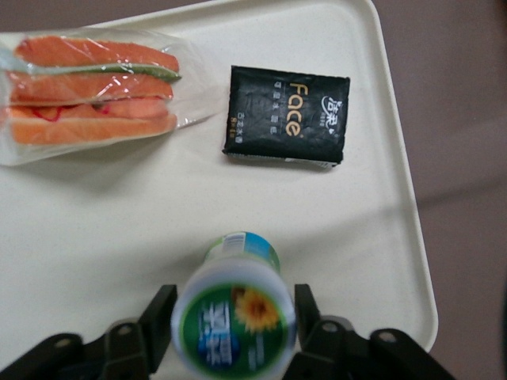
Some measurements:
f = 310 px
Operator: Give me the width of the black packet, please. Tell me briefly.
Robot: Around 2.8 in across.
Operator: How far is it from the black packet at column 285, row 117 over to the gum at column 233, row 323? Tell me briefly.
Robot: Around 4.5 in.
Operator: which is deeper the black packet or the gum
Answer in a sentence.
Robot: The black packet sits farther back.
